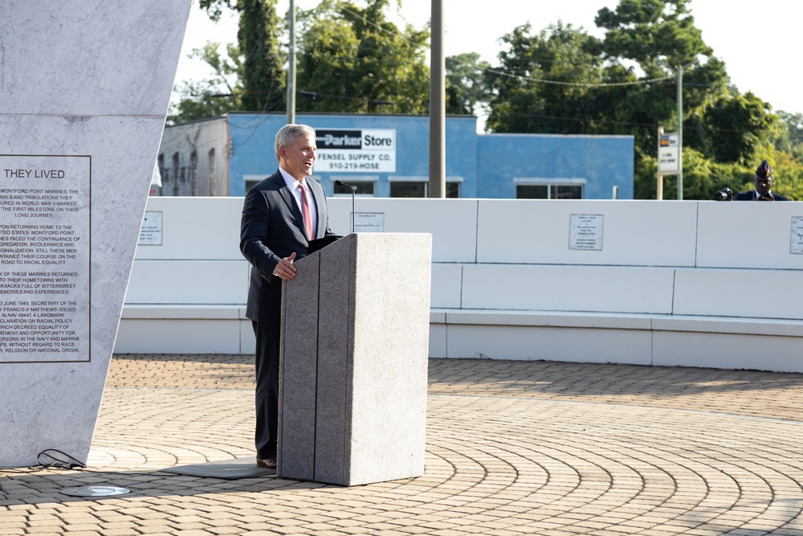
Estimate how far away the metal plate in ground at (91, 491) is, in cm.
582.0
